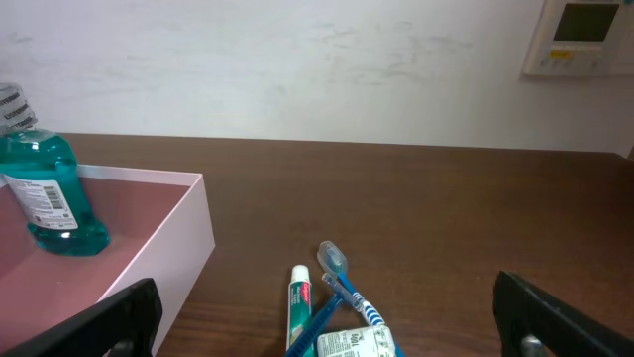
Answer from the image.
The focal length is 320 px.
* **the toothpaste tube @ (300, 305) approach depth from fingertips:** 5 in
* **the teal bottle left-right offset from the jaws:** 10 in left
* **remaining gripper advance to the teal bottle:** 7 in
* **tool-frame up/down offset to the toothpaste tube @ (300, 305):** 5 in down
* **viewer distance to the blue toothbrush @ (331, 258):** 13 in
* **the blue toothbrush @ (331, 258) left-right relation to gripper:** Right
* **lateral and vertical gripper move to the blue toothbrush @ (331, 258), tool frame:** 1 in right, 5 in down
